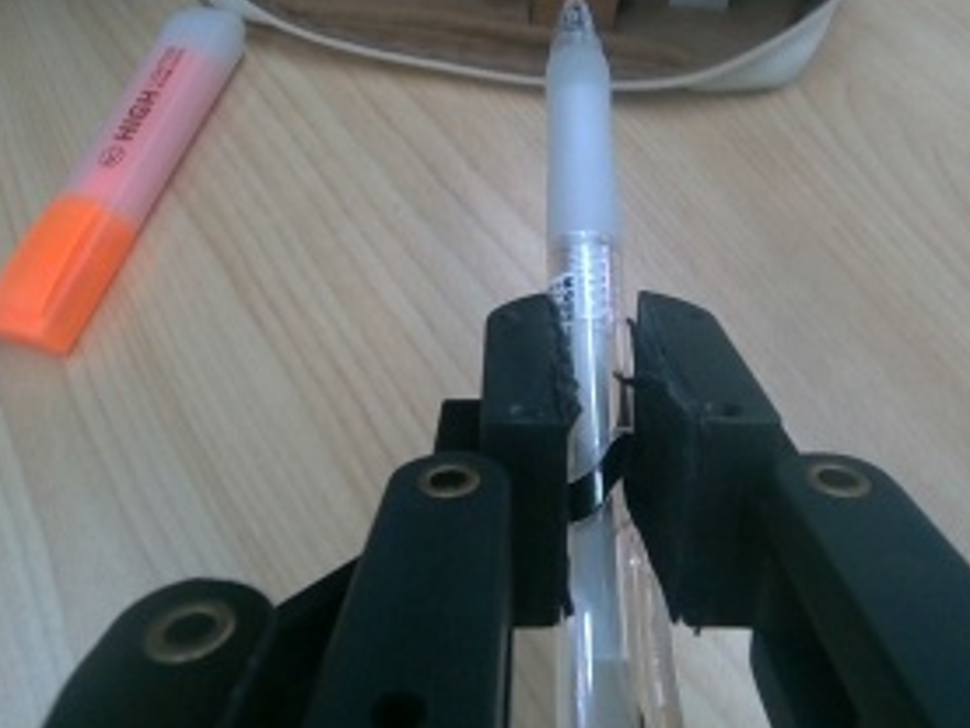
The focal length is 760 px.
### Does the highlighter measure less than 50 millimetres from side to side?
Yes

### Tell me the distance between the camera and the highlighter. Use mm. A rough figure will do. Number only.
203

